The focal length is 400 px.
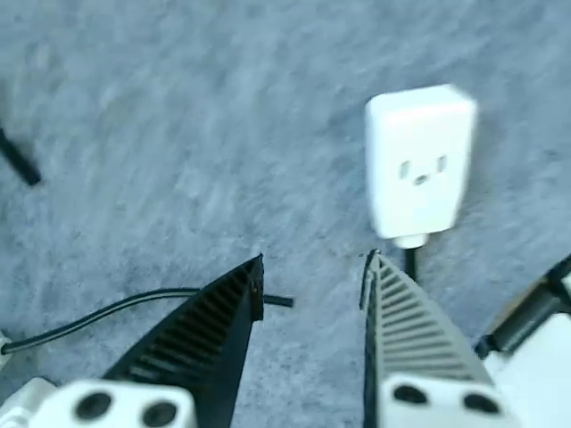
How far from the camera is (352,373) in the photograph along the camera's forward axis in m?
0.20

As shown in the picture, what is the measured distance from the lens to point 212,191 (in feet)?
0.52

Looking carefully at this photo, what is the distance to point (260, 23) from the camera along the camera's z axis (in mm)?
130

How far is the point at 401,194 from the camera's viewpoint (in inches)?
5.56

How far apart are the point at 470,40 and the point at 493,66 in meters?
0.01

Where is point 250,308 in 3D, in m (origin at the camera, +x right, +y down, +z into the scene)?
(-0.010, 0.027, 0.119)

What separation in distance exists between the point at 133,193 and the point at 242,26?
74 millimetres

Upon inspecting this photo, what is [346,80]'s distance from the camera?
13.9 centimetres

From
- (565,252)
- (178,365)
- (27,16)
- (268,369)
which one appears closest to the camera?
(178,365)

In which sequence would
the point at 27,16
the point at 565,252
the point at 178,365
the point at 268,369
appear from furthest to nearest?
1. the point at 268,369
2. the point at 565,252
3. the point at 27,16
4. the point at 178,365

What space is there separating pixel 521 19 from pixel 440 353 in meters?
0.11

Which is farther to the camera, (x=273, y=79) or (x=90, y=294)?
(x=90, y=294)

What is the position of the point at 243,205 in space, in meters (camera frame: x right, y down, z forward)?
(-0.017, -0.004, 0.160)

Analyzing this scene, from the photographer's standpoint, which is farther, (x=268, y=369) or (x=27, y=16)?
(x=268, y=369)

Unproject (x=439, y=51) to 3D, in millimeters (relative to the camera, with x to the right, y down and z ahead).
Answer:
(52, -55, 135)

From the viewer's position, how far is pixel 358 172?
154mm

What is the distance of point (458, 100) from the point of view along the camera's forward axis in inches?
5.07

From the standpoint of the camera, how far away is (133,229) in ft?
0.54

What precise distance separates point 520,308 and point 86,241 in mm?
189

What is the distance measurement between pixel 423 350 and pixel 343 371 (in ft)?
0.40

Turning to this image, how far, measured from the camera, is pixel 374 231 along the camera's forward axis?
16.6cm

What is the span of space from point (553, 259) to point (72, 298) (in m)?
0.21

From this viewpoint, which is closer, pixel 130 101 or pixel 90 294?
pixel 130 101
